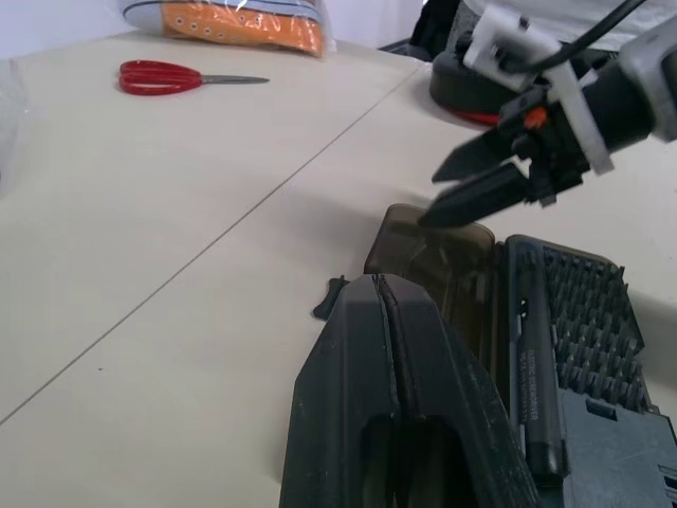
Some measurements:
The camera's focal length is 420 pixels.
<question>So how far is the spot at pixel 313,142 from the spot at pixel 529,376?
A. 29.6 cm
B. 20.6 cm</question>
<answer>A. 29.6 cm</answer>
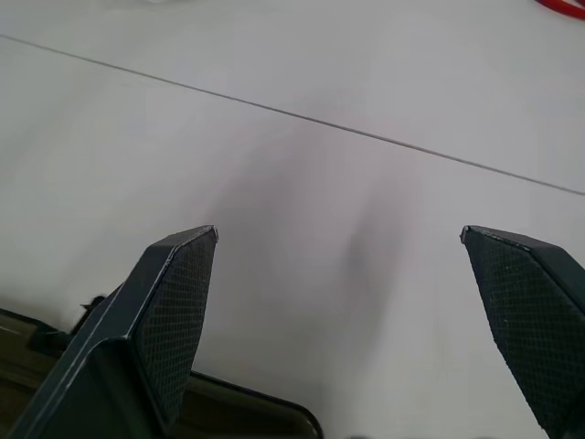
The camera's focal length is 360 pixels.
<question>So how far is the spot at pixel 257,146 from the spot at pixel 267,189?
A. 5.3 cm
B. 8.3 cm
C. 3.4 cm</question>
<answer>C. 3.4 cm</answer>
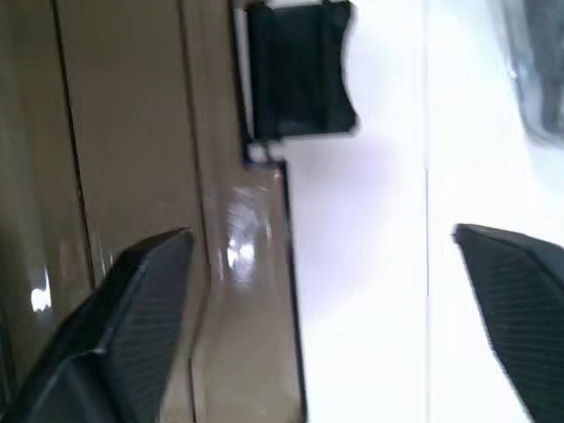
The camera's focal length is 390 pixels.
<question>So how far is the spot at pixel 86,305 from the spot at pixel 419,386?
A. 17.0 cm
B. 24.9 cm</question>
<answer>B. 24.9 cm</answer>
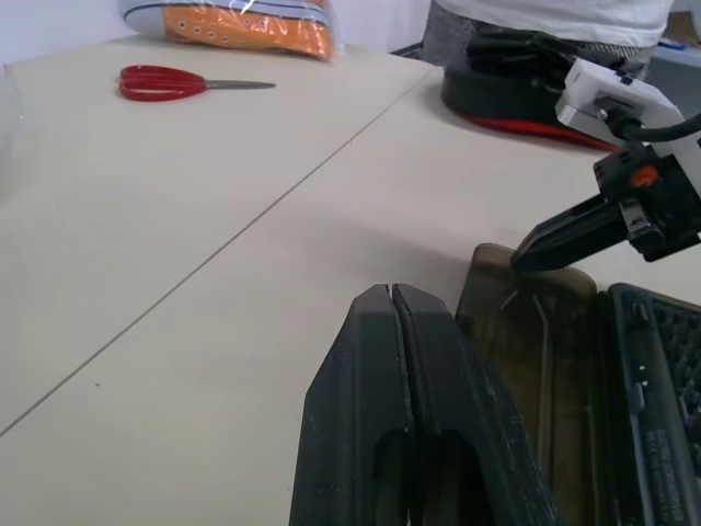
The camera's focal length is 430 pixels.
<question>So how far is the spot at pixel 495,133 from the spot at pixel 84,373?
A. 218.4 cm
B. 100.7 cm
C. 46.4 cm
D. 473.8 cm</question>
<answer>C. 46.4 cm</answer>
